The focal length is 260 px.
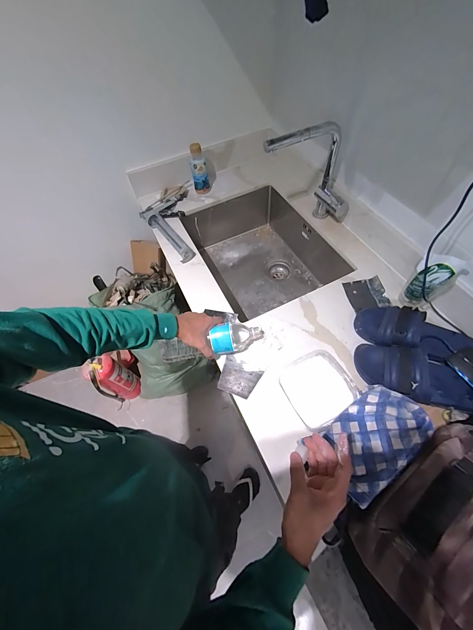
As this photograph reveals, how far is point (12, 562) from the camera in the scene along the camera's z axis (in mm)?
179

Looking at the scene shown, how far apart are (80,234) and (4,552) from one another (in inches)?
46.24

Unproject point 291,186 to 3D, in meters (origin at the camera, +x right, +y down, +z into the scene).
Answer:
(0.220, -0.512, 1.051)

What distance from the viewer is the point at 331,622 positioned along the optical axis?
1.420 feet

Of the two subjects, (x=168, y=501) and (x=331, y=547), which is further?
(x=331, y=547)

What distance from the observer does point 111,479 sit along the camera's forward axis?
0.31m

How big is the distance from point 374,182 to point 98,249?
1.11 meters

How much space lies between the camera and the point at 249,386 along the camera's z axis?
0.65m

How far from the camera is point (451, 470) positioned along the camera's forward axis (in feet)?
1.47

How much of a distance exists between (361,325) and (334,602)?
54.0cm

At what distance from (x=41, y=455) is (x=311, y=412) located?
51.2cm

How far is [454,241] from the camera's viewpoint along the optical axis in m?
0.62

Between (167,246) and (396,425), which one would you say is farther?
(167,246)

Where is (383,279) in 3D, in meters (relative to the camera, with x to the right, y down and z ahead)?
(0.435, -0.107, 0.784)

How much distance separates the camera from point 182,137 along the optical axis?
1.05 meters

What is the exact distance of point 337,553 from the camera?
0.47 meters

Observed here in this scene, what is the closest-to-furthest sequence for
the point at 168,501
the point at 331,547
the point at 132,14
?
the point at 168,501 < the point at 331,547 < the point at 132,14

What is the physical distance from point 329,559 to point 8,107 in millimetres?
1264

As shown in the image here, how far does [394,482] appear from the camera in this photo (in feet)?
1.50

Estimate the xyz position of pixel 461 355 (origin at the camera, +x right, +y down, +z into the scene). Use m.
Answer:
(0.522, 0.093, 0.614)

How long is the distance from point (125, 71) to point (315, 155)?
660 millimetres

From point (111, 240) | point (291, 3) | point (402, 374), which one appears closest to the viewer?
point (402, 374)
